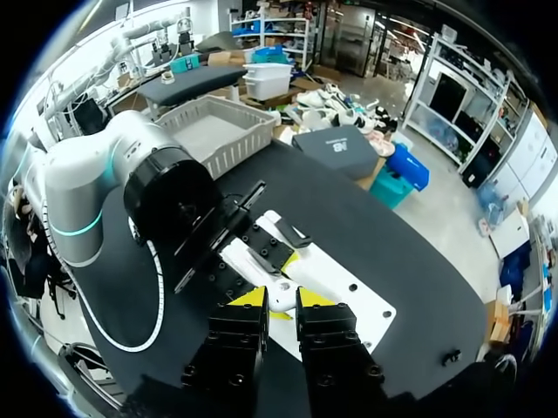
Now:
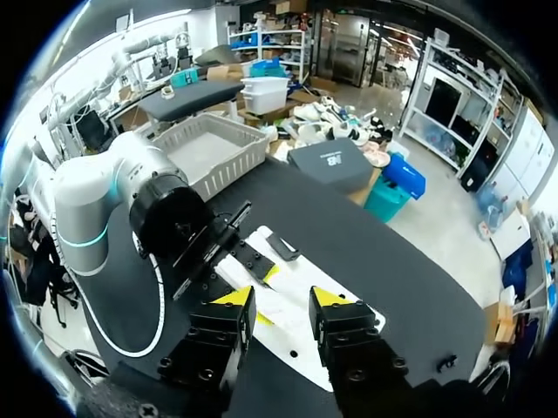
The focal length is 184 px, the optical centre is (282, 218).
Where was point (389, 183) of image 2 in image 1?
[392, 173]
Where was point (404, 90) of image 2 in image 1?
[407, 82]
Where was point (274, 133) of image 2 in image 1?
[278, 117]
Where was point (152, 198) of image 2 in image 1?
[151, 173]
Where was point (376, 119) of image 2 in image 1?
[381, 109]
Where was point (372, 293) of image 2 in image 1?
[383, 284]
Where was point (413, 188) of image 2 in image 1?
[417, 180]
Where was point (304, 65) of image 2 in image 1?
[308, 53]
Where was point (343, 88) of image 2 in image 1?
[346, 77]
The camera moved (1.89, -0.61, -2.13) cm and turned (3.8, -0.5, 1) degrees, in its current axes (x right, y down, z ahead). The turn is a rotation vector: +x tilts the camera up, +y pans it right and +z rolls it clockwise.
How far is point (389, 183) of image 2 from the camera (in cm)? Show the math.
In image 1: (392, 173)
Lens distortion: too large to triangulate
Estimated depth: about 113.9 cm
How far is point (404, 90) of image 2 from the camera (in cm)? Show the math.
In image 1: (407, 82)
Lens distortion: too large to triangulate
Estimated depth: about 335.4 cm
